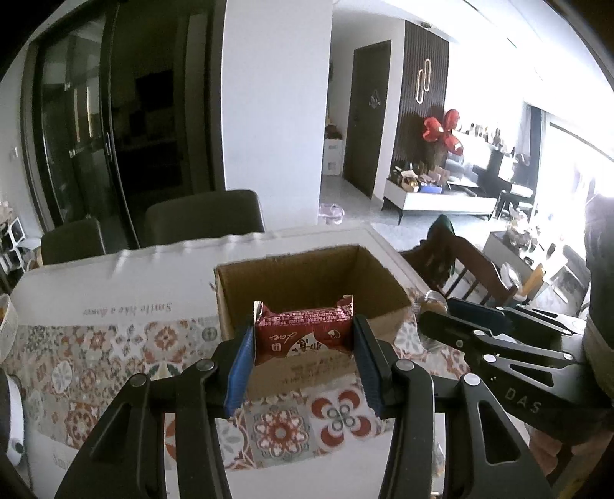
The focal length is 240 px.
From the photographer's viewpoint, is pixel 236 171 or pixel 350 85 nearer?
pixel 236 171

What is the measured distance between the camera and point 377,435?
0.857 ft

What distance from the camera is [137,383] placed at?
2.30 inches

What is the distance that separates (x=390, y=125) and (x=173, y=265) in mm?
2541

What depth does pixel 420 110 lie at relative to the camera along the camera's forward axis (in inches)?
76.40

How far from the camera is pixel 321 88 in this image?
107.6cm

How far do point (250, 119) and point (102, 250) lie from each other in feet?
3.19

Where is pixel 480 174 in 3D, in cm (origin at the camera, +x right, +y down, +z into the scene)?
(270.4, -132.5, 270.2)

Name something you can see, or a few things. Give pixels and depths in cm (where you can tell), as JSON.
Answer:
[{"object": "tiled-pattern cloth", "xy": [96, 353]}, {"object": "red snack packet", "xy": [303, 334], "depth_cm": 10.7}, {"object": "open cardboard box", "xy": [307, 284], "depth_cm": 38.7}]

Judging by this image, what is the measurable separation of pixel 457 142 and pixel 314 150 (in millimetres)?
1802

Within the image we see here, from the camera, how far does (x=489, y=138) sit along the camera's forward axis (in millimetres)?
2228

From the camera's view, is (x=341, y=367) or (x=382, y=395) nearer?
(x=382, y=395)

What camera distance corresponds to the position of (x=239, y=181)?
1292 mm

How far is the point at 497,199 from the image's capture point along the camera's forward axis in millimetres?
2568

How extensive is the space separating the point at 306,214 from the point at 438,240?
1.02 meters

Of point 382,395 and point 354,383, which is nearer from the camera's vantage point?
point 382,395

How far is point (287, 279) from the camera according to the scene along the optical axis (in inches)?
14.39

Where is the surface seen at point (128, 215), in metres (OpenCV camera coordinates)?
(-1.196, -0.307, 1.259)
